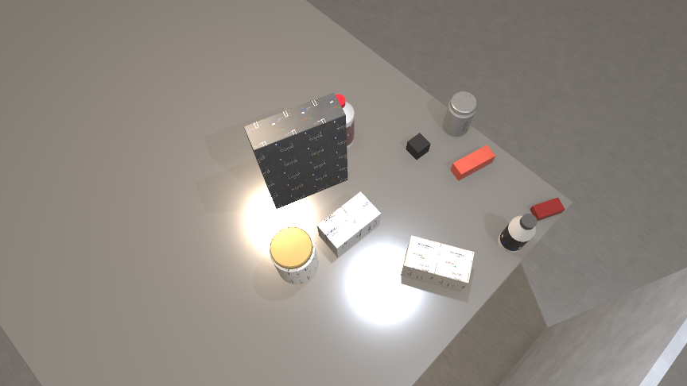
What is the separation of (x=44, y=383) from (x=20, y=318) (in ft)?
0.500

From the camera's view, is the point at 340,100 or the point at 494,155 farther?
the point at 494,155

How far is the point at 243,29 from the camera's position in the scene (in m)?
1.339

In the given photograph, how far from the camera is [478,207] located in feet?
3.638

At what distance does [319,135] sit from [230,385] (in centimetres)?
52.5

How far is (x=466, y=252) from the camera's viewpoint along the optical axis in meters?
0.984

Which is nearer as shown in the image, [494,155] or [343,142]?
[343,142]

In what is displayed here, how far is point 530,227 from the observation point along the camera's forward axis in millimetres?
949

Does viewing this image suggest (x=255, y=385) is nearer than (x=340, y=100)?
Yes

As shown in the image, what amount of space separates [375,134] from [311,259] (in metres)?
0.392

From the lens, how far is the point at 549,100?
214.1cm

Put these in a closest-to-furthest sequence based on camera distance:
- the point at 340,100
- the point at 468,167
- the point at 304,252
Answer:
1. the point at 304,252
2. the point at 340,100
3. the point at 468,167

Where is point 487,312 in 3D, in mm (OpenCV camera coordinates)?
(526, 436, 1773)

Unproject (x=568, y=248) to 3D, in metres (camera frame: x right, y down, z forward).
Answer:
(0.864, 0.215, 1.863)

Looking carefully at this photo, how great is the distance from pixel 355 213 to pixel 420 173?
21.1 centimetres

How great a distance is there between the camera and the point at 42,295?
1048 millimetres

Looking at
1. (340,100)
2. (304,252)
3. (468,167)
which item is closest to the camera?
(304,252)

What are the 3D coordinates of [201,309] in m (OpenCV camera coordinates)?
(-0.300, 0.246, 1.028)

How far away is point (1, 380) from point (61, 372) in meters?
1.012

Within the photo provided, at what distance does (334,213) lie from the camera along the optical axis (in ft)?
3.398

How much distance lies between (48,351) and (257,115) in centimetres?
68.6

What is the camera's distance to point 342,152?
1.011m

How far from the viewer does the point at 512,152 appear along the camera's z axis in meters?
2.040
